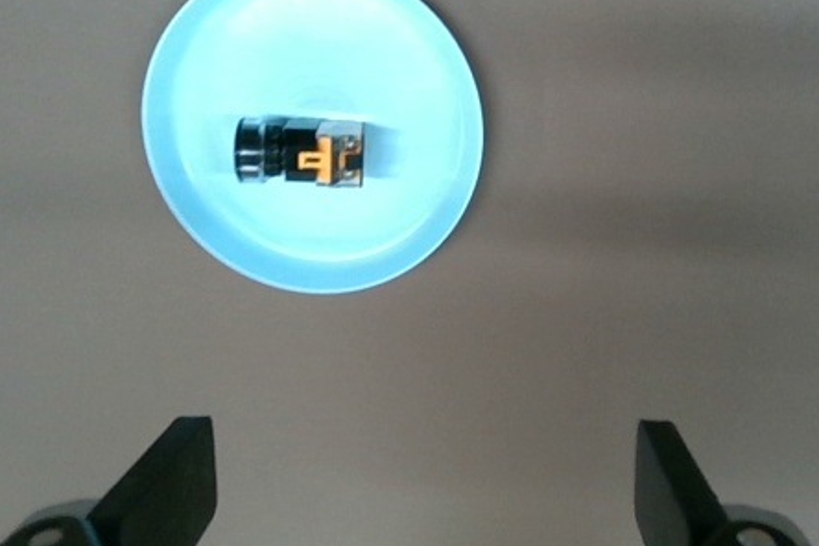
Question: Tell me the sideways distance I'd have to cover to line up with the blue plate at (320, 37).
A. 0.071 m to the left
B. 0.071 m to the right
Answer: A. 0.071 m to the left

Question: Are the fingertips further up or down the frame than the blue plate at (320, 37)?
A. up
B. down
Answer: B. down

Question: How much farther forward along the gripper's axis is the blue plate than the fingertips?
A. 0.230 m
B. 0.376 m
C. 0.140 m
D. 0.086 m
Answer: A. 0.230 m

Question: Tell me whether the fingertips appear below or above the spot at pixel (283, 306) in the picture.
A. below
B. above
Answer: A. below

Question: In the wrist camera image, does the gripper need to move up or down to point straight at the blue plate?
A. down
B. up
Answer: B. up

